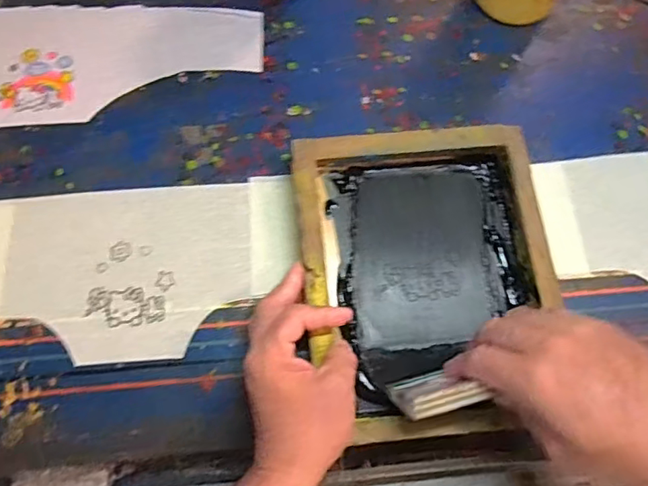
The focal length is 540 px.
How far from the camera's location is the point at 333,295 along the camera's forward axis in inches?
20.13

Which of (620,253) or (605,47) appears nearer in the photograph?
(620,253)

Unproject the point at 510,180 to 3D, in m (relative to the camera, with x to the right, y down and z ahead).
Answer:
(0.178, -0.061, 0.518)

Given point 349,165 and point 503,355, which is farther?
point 349,165

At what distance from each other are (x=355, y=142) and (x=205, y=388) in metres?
0.265

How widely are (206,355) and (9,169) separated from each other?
0.282 metres

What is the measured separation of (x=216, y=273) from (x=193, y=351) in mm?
73

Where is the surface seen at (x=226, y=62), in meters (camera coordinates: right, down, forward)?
(-0.109, -0.201, 0.576)

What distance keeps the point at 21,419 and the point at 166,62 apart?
0.374 metres

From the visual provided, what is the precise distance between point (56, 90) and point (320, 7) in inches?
12.21

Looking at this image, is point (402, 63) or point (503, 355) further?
point (402, 63)

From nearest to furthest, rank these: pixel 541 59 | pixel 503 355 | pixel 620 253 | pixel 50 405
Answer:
pixel 503 355 → pixel 50 405 → pixel 620 253 → pixel 541 59

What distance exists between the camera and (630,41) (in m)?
0.619

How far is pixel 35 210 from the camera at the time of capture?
51.8 cm

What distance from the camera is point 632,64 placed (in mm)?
612

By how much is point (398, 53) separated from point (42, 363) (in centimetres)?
47.7

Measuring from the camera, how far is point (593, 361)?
0.349m

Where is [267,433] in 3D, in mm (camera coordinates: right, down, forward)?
(-42, 137, 406)

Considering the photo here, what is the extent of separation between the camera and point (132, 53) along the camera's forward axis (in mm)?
571

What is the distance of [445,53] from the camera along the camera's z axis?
596 mm

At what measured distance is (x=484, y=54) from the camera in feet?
1.971

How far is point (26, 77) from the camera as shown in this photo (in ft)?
1.844

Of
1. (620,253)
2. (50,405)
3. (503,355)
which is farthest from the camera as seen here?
(620,253)
